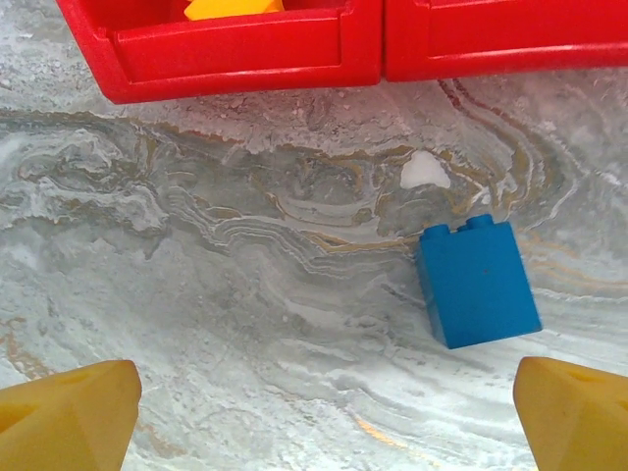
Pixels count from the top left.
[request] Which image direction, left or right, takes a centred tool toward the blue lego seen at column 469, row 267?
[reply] right
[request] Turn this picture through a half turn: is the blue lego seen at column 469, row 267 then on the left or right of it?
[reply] left
